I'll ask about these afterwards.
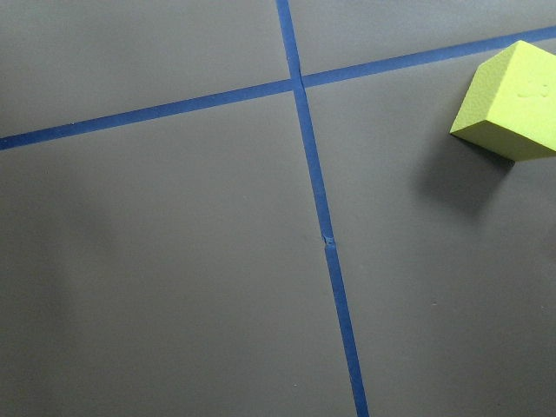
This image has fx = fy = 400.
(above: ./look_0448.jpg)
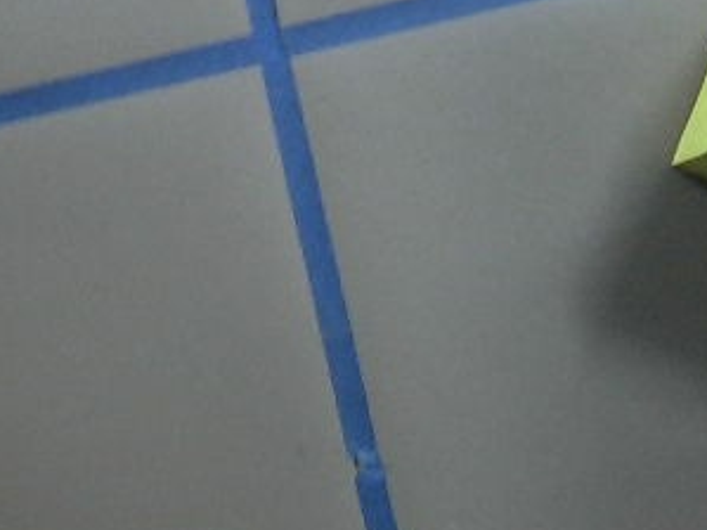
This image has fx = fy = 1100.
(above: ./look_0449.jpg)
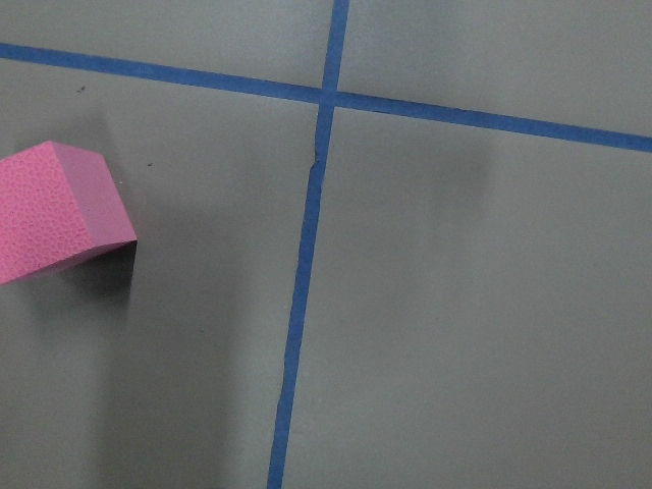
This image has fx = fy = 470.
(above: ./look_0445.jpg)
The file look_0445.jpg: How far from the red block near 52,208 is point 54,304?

The actual distance between point 54,304 and the red block near 52,208 is close to 92 mm.

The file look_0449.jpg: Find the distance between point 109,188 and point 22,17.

Point 22,17 lies at a distance from point 109,188 of about 60 mm.

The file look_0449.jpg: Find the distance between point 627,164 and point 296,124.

A string stretched from point 627,164 to point 296,124 would measure 106 mm.

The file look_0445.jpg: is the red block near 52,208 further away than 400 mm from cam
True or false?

false

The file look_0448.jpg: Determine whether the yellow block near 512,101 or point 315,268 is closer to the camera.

Checking the yellow block near 512,101 against point 315,268, the one with less depth is the yellow block near 512,101.

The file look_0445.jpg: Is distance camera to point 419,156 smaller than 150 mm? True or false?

false

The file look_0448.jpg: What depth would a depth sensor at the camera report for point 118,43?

Relative to the camera, point 118,43 sits at a depth of 333 mm.

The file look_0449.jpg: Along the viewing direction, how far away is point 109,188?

The depth of point 109,188 is 345 mm.

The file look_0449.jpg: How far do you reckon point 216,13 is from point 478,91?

A straight line from point 216,13 to point 478,91 would be 86 mm long.

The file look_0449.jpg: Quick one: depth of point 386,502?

The estimated depth of point 386,502 from the camera is 346 mm.

